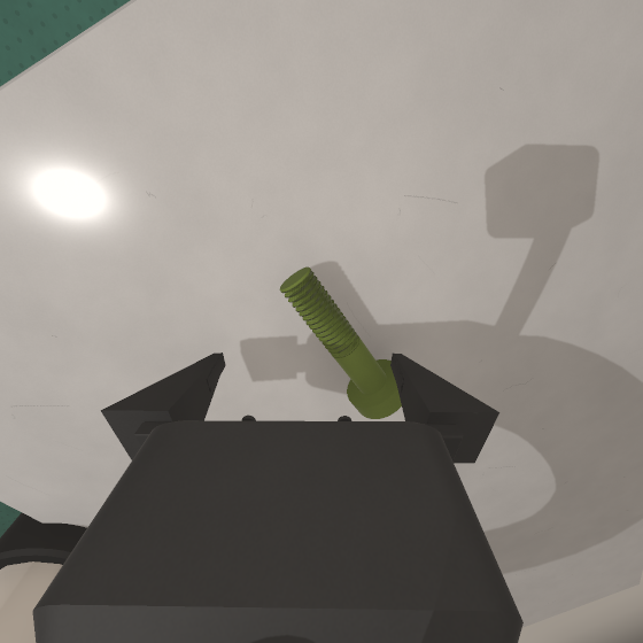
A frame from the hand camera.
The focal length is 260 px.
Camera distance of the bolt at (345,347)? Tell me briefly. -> In this image, the depth of the bolt at (345,347) is roughly 14.3 centimeters.
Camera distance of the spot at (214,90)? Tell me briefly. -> In this image, the depth of the spot at (214,90) is roughly 11.2 centimeters.
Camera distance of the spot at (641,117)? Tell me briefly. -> In this image, the depth of the spot at (641,117) is roughly 13.9 centimeters.
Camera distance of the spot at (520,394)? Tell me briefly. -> In this image, the depth of the spot at (520,394) is roughly 21.7 centimeters.
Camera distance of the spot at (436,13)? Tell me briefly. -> In this image, the depth of the spot at (436,13) is roughly 11.1 centimeters.
